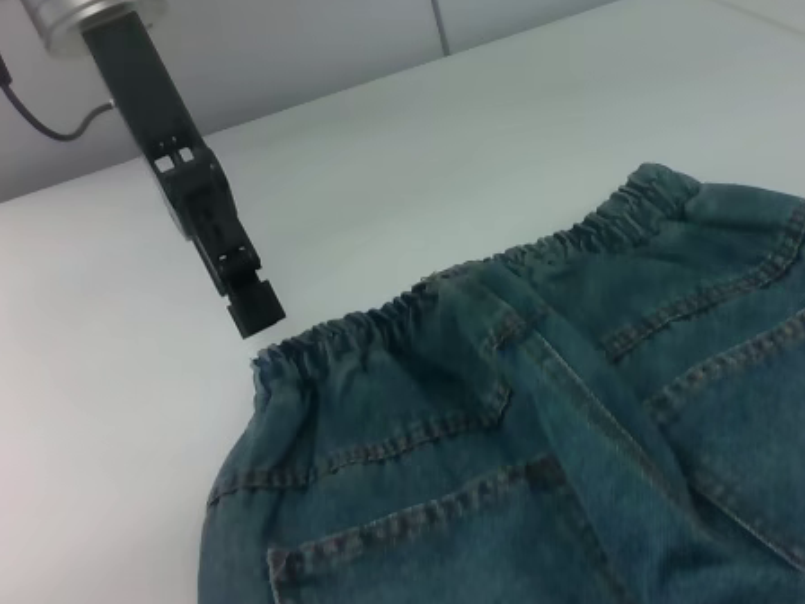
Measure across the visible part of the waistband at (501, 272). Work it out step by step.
Actual span ≈ 23.0 cm
Endpoints: (258, 391), (692, 180)
Span in pixels = √((692 − 258)² + (391 − 180)²) = 483 px
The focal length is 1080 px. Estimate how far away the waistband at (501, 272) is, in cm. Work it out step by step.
Distance from the camera = focal length × actual span / span in pixels = 1080 × 23.0 / 483 = 51.4 cm
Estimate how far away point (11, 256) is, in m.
0.71
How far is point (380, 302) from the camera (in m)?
0.56
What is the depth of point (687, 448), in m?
0.40
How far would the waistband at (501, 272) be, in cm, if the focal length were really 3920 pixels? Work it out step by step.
Distance from the camera = focal length × actual span / span in pixels = 3920 × 23.0 / 483 = 186.7 cm
